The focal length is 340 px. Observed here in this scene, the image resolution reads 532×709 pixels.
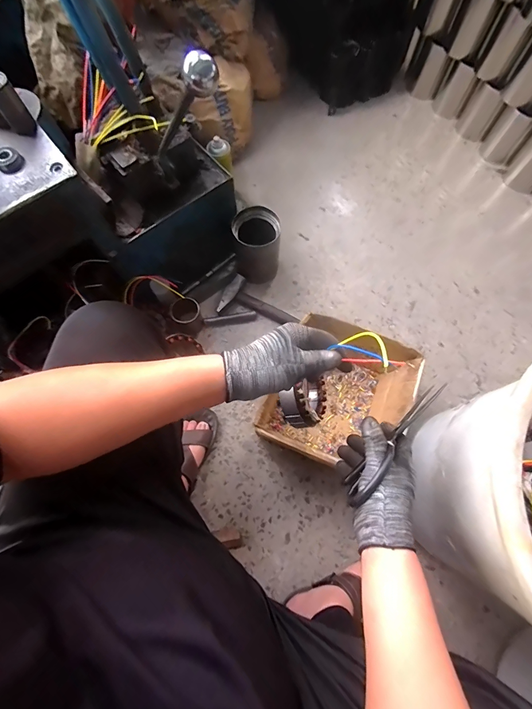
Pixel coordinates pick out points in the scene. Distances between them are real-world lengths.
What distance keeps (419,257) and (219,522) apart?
36.14 inches

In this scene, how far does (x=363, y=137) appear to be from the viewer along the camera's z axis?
44.50 inches

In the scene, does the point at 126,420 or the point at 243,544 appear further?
the point at 243,544

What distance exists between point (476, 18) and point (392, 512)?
1.345 metres

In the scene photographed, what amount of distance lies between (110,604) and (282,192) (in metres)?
1.076

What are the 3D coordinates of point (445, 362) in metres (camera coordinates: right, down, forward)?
(0.467, 0.020, 0.885)

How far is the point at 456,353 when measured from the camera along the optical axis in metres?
0.897

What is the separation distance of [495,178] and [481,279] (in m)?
0.381

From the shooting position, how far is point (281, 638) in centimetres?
40.1

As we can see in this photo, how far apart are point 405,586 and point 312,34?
4.939ft

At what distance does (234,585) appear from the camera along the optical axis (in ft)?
1.276

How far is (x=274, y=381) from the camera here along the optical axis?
1.224 feet

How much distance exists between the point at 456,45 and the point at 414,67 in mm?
154

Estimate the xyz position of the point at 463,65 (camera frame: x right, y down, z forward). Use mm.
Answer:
(610, -894, 1052)

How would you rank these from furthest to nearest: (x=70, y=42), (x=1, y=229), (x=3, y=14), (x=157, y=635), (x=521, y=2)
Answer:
(x=521, y=2)
(x=3, y=14)
(x=70, y=42)
(x=1, y=229)
(x=157, y=635)

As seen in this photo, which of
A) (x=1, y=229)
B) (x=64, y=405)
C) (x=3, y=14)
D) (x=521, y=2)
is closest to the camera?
(x=64, y=405)

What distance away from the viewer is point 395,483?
0.380 m

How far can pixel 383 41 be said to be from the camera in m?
1.122

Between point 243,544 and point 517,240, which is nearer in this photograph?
point 243,544

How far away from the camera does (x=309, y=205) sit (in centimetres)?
105.2

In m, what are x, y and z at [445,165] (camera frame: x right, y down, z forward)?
(0.645, -0.680, 1.222)

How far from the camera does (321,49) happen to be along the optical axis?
1150mm

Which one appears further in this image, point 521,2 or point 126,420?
point 521,2
